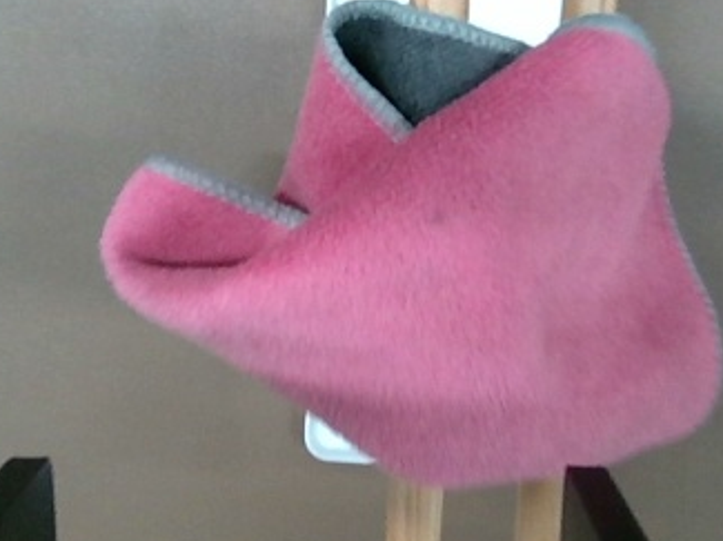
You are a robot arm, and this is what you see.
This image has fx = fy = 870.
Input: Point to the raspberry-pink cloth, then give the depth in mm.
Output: (470, 290), 200 millimeters
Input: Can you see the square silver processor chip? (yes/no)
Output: no
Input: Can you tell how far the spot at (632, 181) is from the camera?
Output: 213 millimeters
